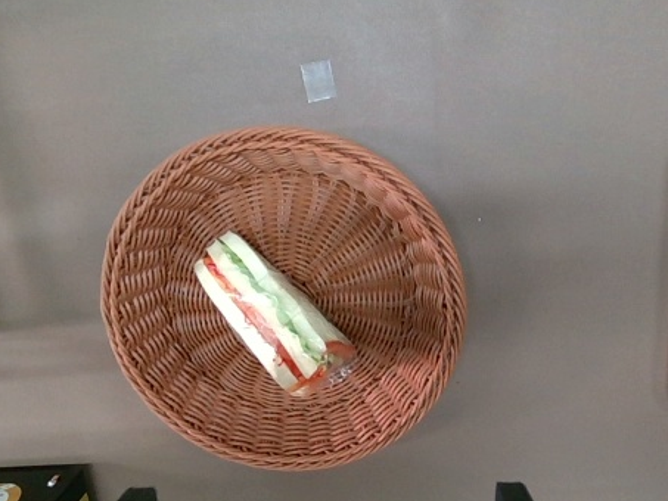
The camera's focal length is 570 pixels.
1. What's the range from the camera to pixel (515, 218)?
48.7 cm
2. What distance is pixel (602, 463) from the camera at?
53.1 cm
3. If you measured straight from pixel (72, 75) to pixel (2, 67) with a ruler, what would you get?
5.9 cm
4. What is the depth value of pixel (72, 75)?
49.3 cm
